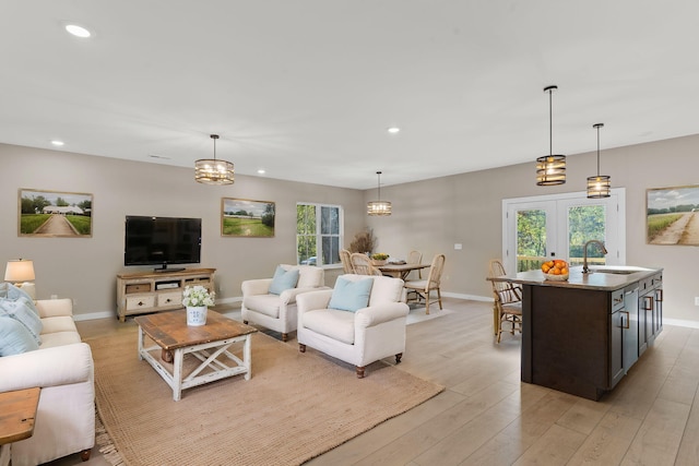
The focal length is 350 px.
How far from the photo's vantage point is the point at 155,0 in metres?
2.03

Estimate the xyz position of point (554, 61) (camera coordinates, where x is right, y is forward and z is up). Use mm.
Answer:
(1576, 2730, 1319)

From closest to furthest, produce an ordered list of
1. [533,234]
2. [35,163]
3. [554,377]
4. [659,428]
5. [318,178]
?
1. [659,428]
2. [554,377]
3. [35,163]
4. [533,234]
5. [318,178]

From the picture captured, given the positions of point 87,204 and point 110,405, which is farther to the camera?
point 87,204

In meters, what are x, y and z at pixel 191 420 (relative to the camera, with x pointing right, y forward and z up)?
(-1.10, 2.48, -1.31)

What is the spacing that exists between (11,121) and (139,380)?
336 cm

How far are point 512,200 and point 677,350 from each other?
331 centimetres

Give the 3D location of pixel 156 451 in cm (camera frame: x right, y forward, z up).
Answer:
(-116, 213, -131)

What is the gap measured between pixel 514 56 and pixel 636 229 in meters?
4.09

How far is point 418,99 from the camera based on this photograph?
3.50 meters

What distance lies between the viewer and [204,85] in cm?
315

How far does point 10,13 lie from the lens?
84.1 inches

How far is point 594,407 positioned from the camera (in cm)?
265

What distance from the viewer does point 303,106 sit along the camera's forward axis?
3664 mm

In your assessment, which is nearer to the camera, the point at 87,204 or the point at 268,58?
the point at 268,58

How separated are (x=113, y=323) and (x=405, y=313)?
14.6 feet

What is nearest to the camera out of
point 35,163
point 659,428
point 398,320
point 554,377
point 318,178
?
point 659,428

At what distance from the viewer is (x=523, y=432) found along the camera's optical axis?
7.61 ft

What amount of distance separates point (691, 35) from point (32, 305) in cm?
561

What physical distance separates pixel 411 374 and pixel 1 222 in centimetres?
580

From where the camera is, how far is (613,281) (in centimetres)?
301

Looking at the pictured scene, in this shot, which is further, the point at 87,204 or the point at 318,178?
the point at 318,178

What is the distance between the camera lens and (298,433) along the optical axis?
91.4 inches
